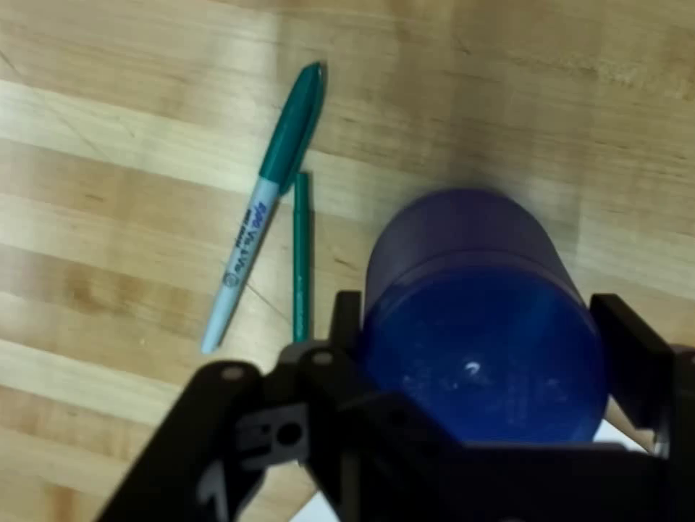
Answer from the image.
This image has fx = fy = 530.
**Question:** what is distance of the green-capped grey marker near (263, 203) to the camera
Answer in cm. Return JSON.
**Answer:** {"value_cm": 23.5}

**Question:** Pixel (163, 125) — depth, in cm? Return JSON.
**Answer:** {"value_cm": 24.4}

